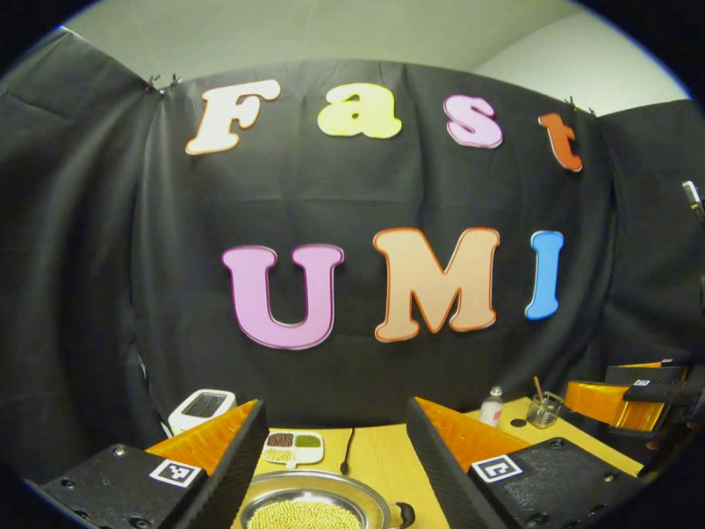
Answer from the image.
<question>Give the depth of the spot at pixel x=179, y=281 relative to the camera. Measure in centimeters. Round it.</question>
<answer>64 cm</answer>
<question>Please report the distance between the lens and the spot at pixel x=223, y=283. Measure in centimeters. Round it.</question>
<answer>65 cm</answer>
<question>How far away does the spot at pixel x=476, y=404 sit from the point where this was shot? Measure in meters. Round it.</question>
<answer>0.72 m</answer>
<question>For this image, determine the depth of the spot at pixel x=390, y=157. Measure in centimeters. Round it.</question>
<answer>64 cm</answer>
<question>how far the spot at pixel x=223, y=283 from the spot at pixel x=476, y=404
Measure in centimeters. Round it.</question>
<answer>85 cm</answer>
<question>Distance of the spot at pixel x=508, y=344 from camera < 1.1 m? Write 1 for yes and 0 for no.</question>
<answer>1</answer>
